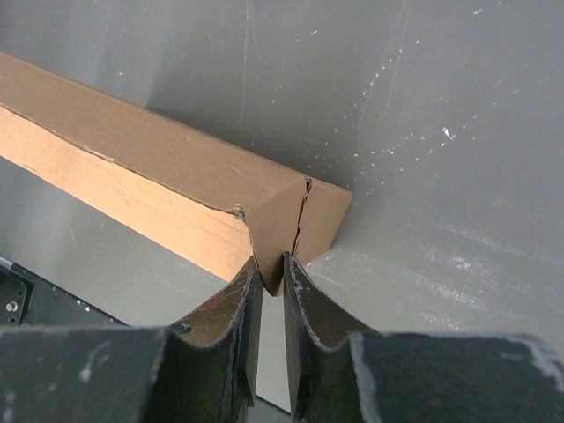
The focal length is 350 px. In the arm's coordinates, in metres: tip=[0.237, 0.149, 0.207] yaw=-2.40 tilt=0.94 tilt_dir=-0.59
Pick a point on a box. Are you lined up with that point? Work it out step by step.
Box: pixel (216, 203)
Spot straight below the gripper: (282, 258)
Gap right in the picture ≈ -0.015 m
Gap up in the picture ≈ 0.023 m
Picture right, in the arm's axes = (cos(yaw), sin(yaw)) = (cos(-2.40), sin(-2.40)) = (-0.737, -0.675)
Picture up, in the arm's axes = (-sin(yaw), cos(yaw)) = (0.675, -0.737)
Move = gap right × picture right + gap up × picture up = -0.015 × (-0.737, -0.675) + 0.023 × (0.675, -0.737) = (0.027, -0.007) m
New position = tip + move = (0.237, 0.149) + (0.027, -0.007) = (0.264, 0.142) m
Distance to move = √(0.027² + (-0.007)²) = 0.028 m
Lined up (within 0.02 m)? 0.028 ≥ 0.02, so no
